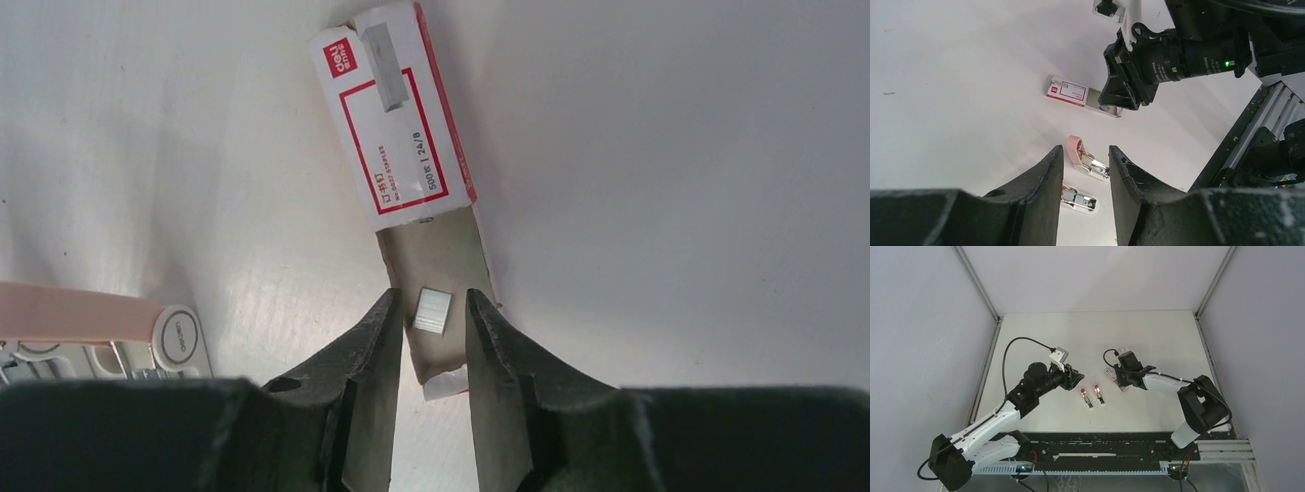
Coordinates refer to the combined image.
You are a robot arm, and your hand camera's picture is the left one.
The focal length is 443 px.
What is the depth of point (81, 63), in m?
0.163
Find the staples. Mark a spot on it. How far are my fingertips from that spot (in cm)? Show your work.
Where the fingertips would meet: at (433, 297), depth ≈ 14.9 cm
Staples: at (432, 310), depth ≈ 17.2 cm
Forward = object depth − fingertip depth = 17.2 − 14.9 = 2.3 cm
Right of the fingertips ≈ -0.1 cm
Down from the fingertips ≈ 0.8 cm
Total distance = √(forward² + right² + down²) = √(2.3² + (-0.1)² + 0.8²) = 2.4 cm
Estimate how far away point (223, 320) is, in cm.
18.2
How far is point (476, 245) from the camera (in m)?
0.162
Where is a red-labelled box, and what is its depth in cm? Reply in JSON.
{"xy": [405, 128], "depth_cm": 14.2}
